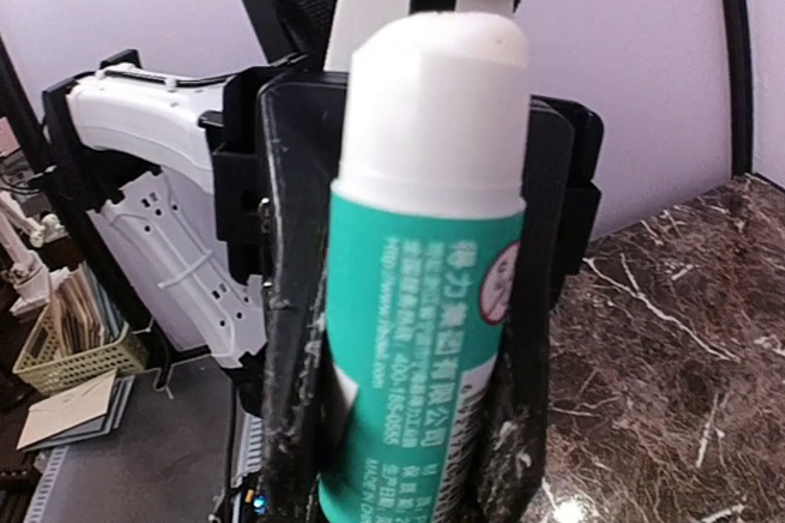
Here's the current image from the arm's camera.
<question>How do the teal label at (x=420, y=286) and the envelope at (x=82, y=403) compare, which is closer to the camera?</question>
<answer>Looks like the teal label.</answer>
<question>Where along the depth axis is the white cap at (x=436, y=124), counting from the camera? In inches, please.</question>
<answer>About 1.9 inches from the camera.</answer>
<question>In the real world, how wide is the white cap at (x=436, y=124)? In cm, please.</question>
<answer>I'd estimate 2.1 centimetres.</answer>
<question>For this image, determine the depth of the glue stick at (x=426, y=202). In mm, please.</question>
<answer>Roughly 49 millimetres from the viewpoint.</answer>
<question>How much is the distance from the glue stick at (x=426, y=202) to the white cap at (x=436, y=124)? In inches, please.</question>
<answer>0.3 inches or so.</answer>
